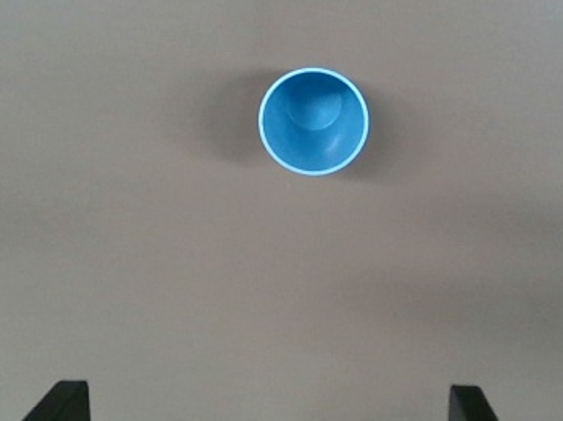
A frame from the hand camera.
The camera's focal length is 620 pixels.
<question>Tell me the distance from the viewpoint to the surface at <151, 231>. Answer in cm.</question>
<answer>58.0 cm.</answer>
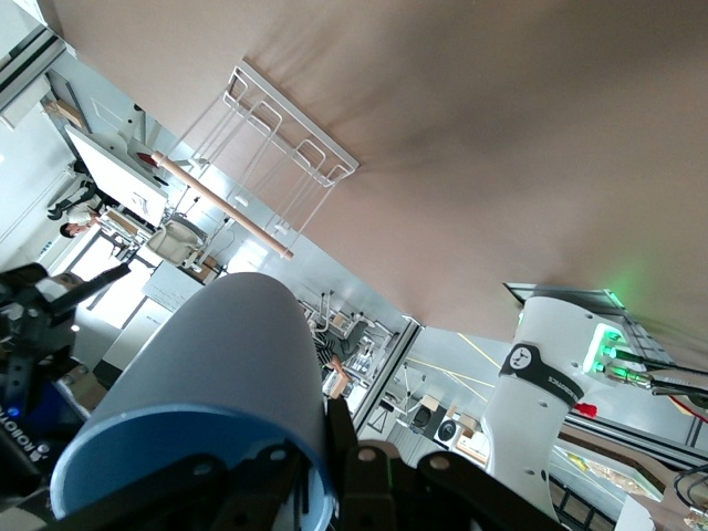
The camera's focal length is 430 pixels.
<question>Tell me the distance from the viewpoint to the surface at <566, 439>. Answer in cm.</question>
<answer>155.5 cm.</answer>
